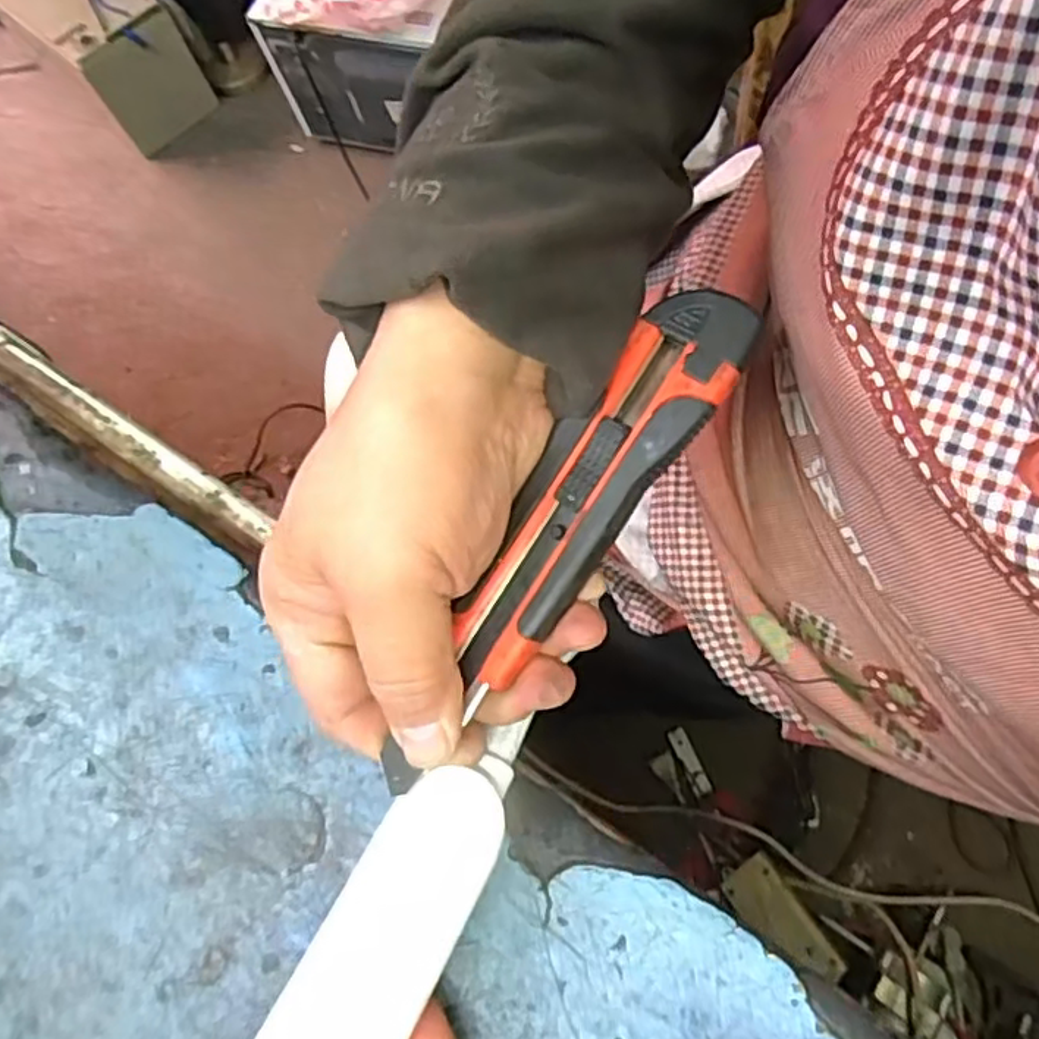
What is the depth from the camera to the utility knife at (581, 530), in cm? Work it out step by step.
Opposite edges: (746, 301), (463, 690)
True size across the line of sight ≈ 15.2 cm
Apparent size = √((746 - 463)² + (690 - 301)²) = 481 px
Focal length ≈ 820 px
Depth = focal length × true size / apparent size = 820 × 15.2 / 481 = 25.9 cm
